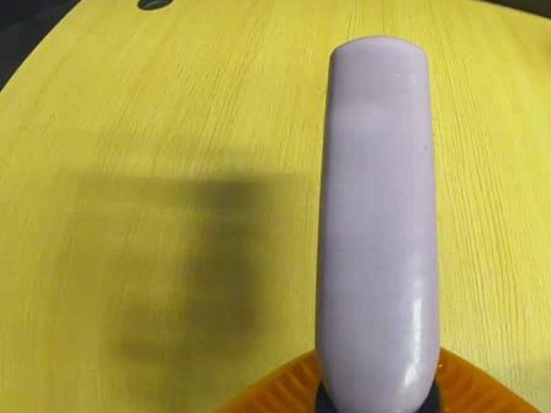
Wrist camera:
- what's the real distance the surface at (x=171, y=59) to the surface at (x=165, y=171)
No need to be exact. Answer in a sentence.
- The distance is about 0.17 m.
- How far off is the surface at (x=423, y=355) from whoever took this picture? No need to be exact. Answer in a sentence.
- I'd estimate 0.10 m.
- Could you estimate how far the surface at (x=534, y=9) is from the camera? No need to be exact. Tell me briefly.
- About 0.45 m from the camera.
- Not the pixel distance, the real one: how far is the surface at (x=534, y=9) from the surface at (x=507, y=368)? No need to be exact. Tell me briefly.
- About 0.59 m apart.
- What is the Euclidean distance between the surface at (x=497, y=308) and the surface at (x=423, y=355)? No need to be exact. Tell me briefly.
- Best guess: 0.22 m.
